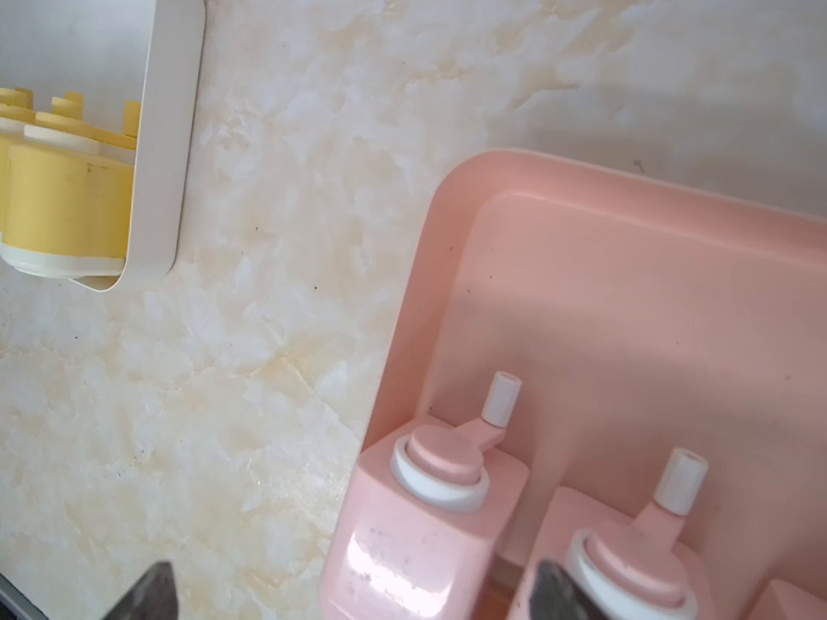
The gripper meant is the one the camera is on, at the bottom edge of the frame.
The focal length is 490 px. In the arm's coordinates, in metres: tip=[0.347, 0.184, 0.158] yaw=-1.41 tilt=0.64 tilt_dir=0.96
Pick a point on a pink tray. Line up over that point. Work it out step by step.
Pink tray: at (733, 321)
Where the gripper would land: (465, 473)
Offset right in the picture ≈ 0.082 m
Offset up in the picture ≈ 0.048 m
Picture right, in the arm's axes = (cos(yaw), sin(yaw)) = (cos(-1.41), sin(-1.41)) = (0.160, -0.987)
Picture up, in the arm's axes = (-sin(yaw), cos(yaw)) = (0.987, 0.160)
Move = offset right * picture right + offset up * picture up = 0.082 * (0.160, -0.987) + 0.048 * (0.987, 0.160) = (0.060, -0.073) m
New position = tip + move = (0.347, 0.184) + (0.060, -0.073) = (0.407, 0.111) m
Length of the move = sqrt(0.060^2 + (-0.073)^2) = 0.094 m
Already lined up (within 0.02 m)? 0.094 >= 0.02, so no
